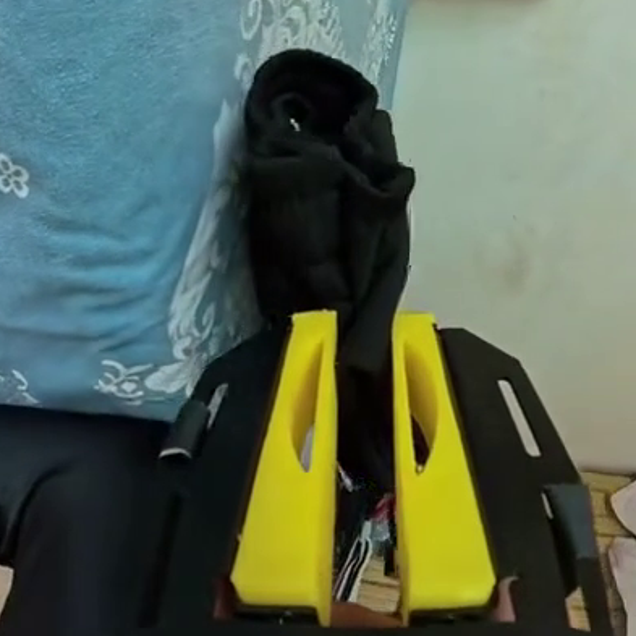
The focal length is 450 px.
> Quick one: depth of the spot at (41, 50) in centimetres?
14.4
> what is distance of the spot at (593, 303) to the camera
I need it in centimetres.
141.5
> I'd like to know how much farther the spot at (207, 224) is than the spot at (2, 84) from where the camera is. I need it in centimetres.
12.2
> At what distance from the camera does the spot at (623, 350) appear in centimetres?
150.3
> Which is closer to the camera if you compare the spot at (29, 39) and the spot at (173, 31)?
spot at (29, 39)
